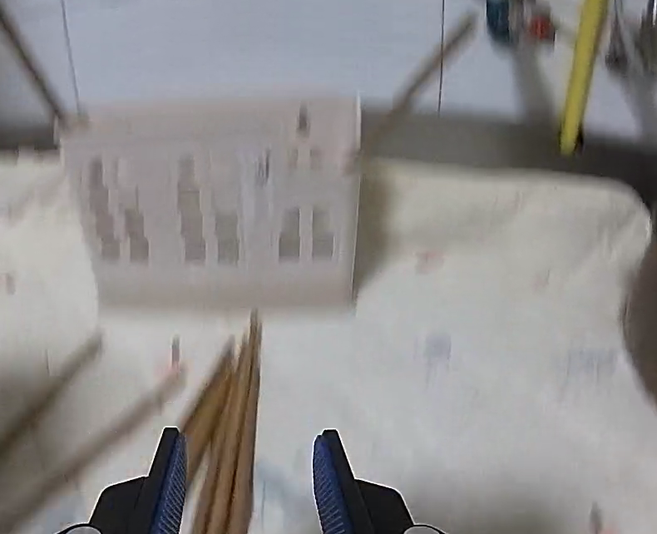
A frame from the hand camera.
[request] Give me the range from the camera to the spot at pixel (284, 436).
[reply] approx. 266 millimetres
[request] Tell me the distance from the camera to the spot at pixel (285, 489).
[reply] approx. 237 millimetres
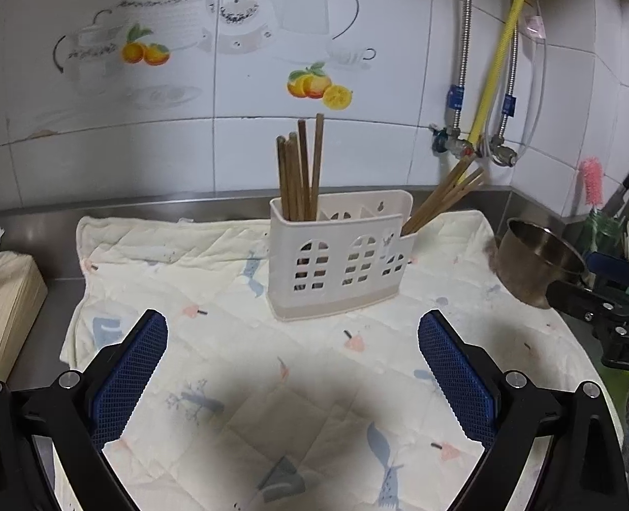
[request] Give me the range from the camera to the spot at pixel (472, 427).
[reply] approx. 71 millimetres
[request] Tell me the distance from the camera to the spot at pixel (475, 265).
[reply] approx. 543 millimetres
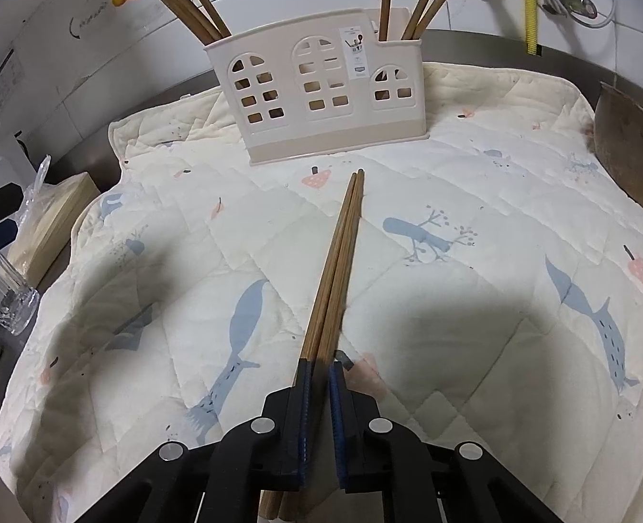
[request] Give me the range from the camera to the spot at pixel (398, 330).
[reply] approx. 136 millimetres
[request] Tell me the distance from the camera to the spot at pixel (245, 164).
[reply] approx. 307 millimetres
